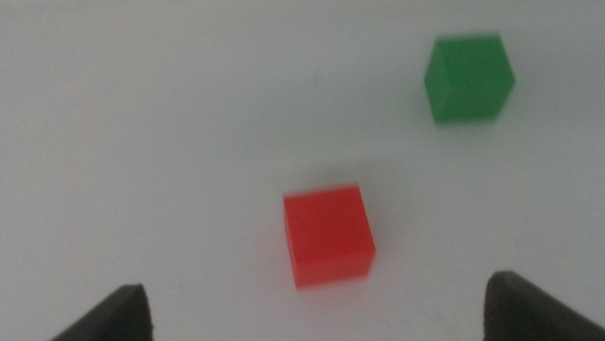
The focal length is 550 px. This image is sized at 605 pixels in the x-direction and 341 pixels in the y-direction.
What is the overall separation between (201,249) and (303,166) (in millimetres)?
101

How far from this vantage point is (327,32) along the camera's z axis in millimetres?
503

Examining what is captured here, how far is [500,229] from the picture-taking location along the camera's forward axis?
1.278 feet

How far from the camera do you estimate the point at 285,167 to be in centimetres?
42.2

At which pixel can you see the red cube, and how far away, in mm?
(330, 237), 331 mm

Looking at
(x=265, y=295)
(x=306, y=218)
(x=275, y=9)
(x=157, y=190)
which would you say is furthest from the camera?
(x=275, y=9)

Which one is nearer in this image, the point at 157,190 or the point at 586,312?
the point at 586,312

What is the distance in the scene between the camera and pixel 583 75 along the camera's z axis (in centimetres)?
46.8

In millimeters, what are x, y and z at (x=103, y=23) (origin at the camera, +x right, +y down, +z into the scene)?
(-181, -133, 505)

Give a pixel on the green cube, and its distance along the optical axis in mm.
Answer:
(469, 77), 405 mm

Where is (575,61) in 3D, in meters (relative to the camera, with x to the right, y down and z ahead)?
(0.239, -0.096, 0.478)

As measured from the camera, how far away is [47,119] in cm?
44.6

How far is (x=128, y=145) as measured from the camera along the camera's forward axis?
1.412 ft

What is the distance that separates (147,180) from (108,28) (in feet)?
0.567

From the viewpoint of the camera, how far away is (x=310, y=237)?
1.088 feet

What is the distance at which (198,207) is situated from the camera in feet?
1.315

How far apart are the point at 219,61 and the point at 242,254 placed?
7.31 inches

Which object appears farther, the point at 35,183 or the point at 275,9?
the point at 275,9

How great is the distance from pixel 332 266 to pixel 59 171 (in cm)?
22.6
